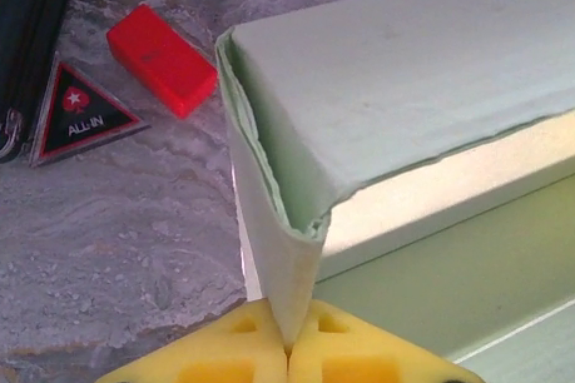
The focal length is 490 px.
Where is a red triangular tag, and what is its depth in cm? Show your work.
Pixel: (84, 118)
Opposite edges: (40, 111), (126, 135)
Size in pixels = sqrt((126 - 40)^2 + (135 - 111)^2) = 89 px
Real size ≈ 5.0 cm
Depth = focal length * real size / size in pixels = 490 * 5.0 / 89 = 27.5 cm
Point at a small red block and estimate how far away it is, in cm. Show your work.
Pixel: (144, 45)
Opposite edges: (120, 22), (204, 99)
Size in pixels = sqrt((204 - 120)^2 + (99 - 22)^2) = 114 px
Real size ≈ 6.4 cm
Depth = focal length * real size / size in pixels = 490 * 6.4 / 114 = 27.5 cm
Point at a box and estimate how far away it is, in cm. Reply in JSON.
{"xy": [426, 128], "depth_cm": 6.6}
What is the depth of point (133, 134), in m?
0.29
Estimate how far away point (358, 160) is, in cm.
6.2
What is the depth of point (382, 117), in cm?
6.7
